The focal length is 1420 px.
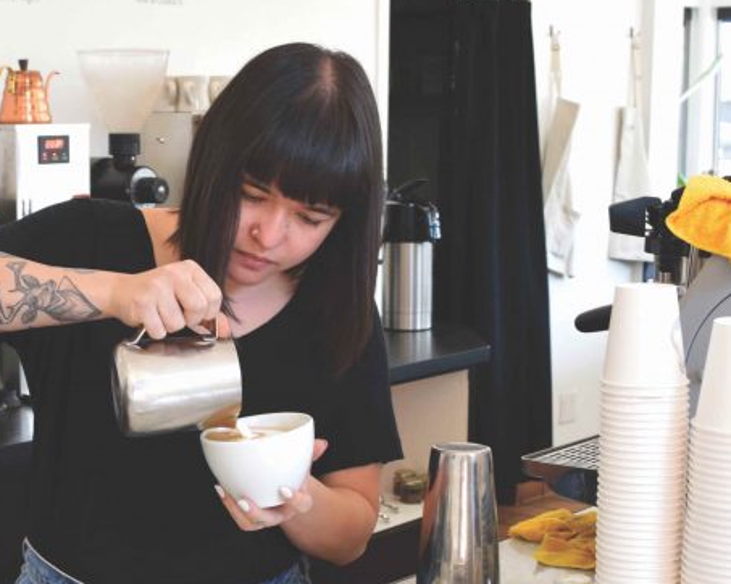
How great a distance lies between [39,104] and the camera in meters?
3.10

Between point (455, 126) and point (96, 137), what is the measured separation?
5.52 feet

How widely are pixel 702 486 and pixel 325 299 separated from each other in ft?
2.07

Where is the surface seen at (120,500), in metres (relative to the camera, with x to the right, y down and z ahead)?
(-0.28, 0.24, 1.65)

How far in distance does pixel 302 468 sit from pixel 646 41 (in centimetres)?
456

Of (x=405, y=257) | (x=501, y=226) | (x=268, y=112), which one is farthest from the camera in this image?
(x=501, y=226)

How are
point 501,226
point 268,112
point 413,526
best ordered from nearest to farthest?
point 268,112 → point 413,526 → point 501,226

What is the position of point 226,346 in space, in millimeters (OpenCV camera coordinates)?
(-140, 54, 1435)

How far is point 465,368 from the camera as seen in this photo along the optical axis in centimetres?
385

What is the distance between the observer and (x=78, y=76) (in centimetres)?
355

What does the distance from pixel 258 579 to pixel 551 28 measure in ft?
12.4

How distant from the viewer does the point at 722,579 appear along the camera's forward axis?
1.21m

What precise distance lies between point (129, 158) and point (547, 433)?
2303 mm

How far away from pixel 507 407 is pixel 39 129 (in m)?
2.49

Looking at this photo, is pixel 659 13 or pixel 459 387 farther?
pixel 659 13

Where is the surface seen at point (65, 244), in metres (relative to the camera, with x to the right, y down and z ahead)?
(-0.35, -0.06, 1.67)

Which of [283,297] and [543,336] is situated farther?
[543,336]

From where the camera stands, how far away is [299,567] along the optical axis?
1.78 meters

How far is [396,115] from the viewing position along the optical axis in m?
5.21

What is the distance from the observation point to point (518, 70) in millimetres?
4883

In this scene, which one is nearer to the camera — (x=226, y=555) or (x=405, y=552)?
(x=226, y=555)

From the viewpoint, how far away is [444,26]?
493cm

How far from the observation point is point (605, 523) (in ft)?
4.23
